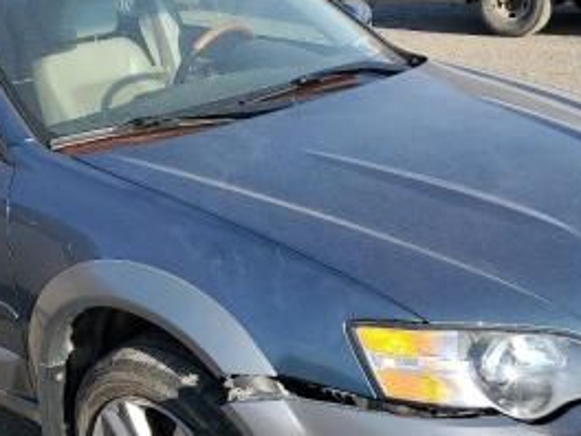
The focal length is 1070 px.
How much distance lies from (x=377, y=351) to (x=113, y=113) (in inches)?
46.5

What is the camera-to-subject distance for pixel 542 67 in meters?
9.39

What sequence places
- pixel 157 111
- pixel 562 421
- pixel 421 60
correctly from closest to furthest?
pixel 562 421 < pixel 157 111 < pixel 421 60

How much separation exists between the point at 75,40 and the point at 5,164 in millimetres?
515

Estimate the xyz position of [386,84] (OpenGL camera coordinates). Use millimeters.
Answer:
(295, 414, -3386)

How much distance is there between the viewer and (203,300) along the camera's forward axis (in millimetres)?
2368

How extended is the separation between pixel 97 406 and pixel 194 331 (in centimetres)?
48

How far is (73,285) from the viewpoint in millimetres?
2609

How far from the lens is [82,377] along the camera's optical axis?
2.76m

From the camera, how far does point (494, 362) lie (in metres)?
2.18

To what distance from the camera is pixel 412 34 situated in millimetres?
11488

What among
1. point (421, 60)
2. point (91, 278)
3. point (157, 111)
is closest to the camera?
point (91, 278)

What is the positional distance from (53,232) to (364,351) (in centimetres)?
91

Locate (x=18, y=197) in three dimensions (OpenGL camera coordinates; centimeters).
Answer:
(-71, 5, -276)

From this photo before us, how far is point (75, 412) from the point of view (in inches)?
110

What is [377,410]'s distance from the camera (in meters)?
2.17

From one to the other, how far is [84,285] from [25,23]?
3.04 feet

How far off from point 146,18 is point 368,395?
5.40 ft

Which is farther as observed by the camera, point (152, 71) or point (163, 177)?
point (152, 71)

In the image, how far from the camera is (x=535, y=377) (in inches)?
86.4

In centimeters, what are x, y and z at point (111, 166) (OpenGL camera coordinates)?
(-46, 13, -271)

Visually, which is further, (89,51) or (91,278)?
(89,51)
